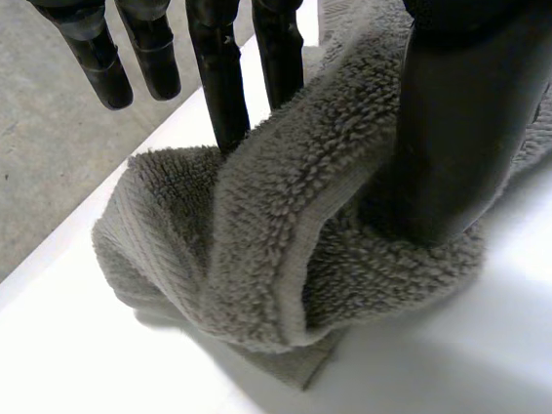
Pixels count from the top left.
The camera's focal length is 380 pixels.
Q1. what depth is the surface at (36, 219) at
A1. 58.4 centimeters.

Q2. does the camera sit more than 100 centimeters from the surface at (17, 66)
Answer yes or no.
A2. No.

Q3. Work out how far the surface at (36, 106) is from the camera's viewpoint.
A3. 56.6 centimeters.

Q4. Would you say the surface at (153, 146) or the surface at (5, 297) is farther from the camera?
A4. The surface at (153, 146).

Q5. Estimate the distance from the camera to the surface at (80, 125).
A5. 60.4 centimeters.

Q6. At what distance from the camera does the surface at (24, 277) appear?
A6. 50.9 centimeters.

